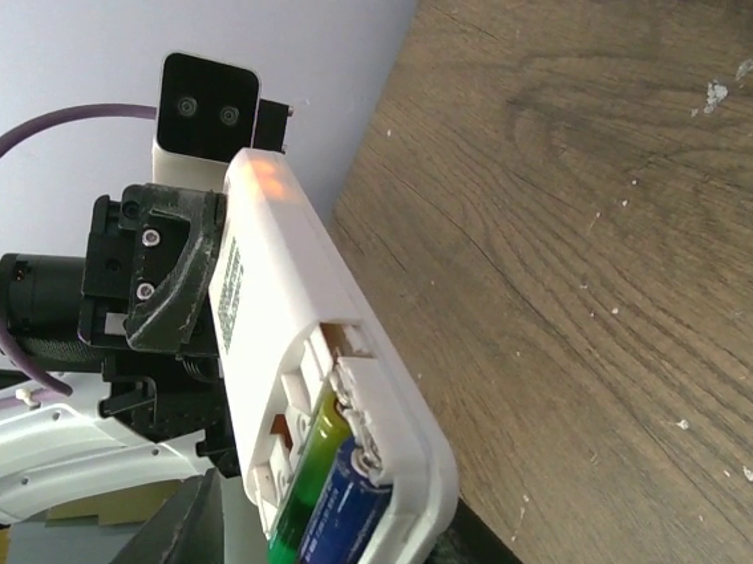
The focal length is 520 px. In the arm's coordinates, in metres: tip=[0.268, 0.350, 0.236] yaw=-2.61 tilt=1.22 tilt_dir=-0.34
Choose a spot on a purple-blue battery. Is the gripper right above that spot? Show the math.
Purple-blue battery: at (351, 507)
Spot straight below the gripper: (338, 505)
Offset right in the picture ≈ 0.021 m
Offset up in the picture ≈ -0.001 m
Picture right, in the arm's axes = (cos(yaw), sin(yaw)) = (cos(-2.61), sin(-2.61)) = (-0.862, -0.507)
Picture up, in the arm's axes = (-sin(yaw), cos(yaw)) = (0.507, -0.862)
Move = offset right × picture right + offset up × picture up = 0.021 × (-0.862, -0.507) + (-0.001) × (0.507, -0.862) = (-0.019, -0.010) m
Goal = tip + move = (0.268, 0.350) + (-0.019, -0.010) = (0.249, 0.340) m
Length of the move = √((-0.019)² + (-0.010)²) = 0.021 m
Lined up (within 0.02 m)? 0.021 ≥ 0.02, so no
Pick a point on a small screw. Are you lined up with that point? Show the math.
Small screw: at (150, 235)
Spot straight below the gripper: (338, 505)
Offset right in the picture ≈ -0.100 m
Offset up in the picture ≈ 0.098 m
Picture right, in the arm's axes = (cos(yaw), sin(yaw)) = (cos(-2.61), sin(-2.61)) = (-0.862, -0.507)
Picture up, in the arm's axes = (-sin(yaw), cos(yaw)) = (0.507, -0.862)
Move = offset right × picture right + offset up × picture up = -0.100 × (-0.862, -0.507) + 0.098 × (0.507, -0.862) = (0.136, -0.034) m
Goal = tip + move = (0.268, 0.350) + (0.136, -0.034) = (0.404, 0.316) m
Length of the move = √(0.136² + (-0.034)²) = 0.140 m
Lined up (within 0.02 m)? 0.140 ≥ 0.02, so no
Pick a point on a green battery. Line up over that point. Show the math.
Green battery: at (330, 430)
Spot straight below the gripper: (338, 505)
Offset right in the picture ≈ 0.016 m
Offset up in the picture ≈ 0.011 m
Picture right, in the arm's axes = (cos(yaw), sin(yaw)) = (cos(-2.61), sin(-2.61)) = (-0.862, -0.507)
Picture up, in the arm's axes = (-sin(yaw), cos(yaw)) = (0.507, -0.862)
Move = offset right × picture right + offset up × picture up = 0.016 × (-0.862, -0.507) + 0.011 × (0.507, -0.862) = (-0.008, -0.018) m
Goal = tip + move = (0.268, 0.350) + (-0.008, -0.018) = (0.260, 0.332) m
Length of the move = √((-0.008)² + (-0.018)²) = 0.01970 m
Lined up already (within 0.02 m)? 0.01970 < 0.02, so yes
